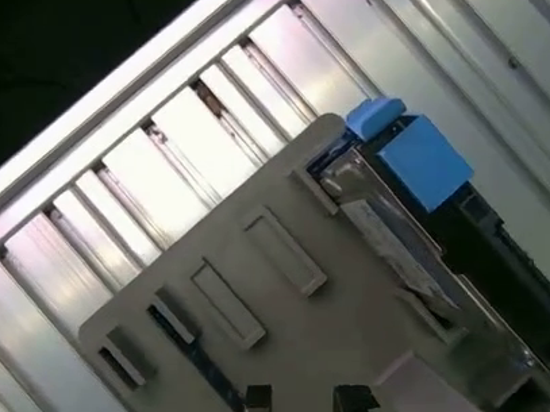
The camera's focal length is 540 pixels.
[request] Say which is more distant from the camera: the spot at [11, 52] or the spot at [387, 293].
[reply] spot at [11, 52]
[request] Checking: how far is the spot at [479, 270] from my camera right now? Measure in millimetres. Leave out the unit.
[reply] 177
[request] The spot at [11, 52] from the spot at [376, 338], distance? Measure in millimetres. Leave out the unit.
[reply] 1126
